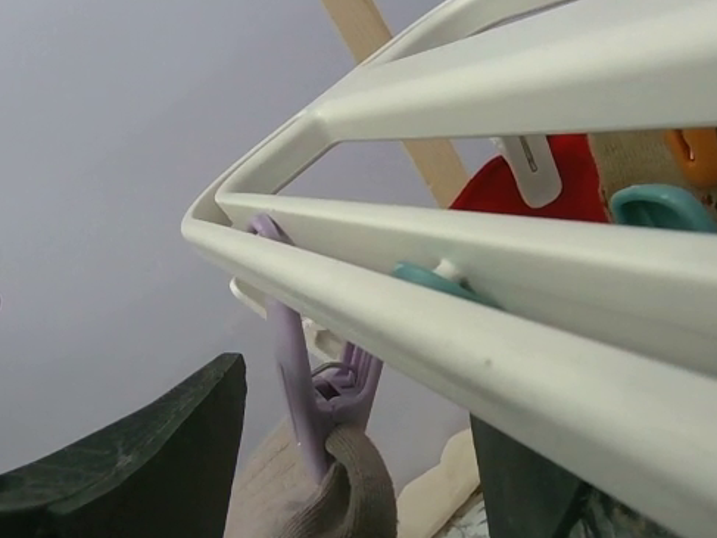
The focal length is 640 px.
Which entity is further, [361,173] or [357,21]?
[361,173]

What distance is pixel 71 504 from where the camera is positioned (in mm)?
63

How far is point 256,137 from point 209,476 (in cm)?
55.7

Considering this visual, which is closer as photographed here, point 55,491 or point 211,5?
point 55,491

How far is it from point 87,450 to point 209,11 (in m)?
0.59

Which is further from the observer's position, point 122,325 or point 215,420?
point 122,325

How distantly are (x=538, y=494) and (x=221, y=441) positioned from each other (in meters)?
0.06

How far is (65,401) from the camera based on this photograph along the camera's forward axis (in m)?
0.70

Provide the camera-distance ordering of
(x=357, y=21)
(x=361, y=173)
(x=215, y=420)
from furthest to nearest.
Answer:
(x=361, y=173) → (x=357, y=21) → (x=215, y=420)

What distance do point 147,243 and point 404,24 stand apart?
1.106 feet

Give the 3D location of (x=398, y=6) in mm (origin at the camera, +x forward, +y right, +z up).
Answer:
(614, 38, 250)

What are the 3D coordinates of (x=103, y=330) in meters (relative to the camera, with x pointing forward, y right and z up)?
(0.679, -0.273, -0.067)

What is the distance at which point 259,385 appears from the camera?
0.71m

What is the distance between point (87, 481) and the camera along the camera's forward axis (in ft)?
0.24

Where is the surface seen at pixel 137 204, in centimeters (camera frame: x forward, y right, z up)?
(64.5, -22.4, 6.5)

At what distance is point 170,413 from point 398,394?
0.65 m

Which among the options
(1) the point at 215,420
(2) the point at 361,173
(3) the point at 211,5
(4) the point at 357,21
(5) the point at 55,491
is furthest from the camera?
(2) the point at 361,173

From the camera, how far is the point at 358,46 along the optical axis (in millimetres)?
350

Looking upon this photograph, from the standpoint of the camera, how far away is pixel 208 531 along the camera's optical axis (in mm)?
111

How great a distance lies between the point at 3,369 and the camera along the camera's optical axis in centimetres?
68.1

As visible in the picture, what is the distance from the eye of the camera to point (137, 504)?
77mm

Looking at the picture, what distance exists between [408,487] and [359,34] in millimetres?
551

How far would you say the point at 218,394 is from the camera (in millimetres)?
119
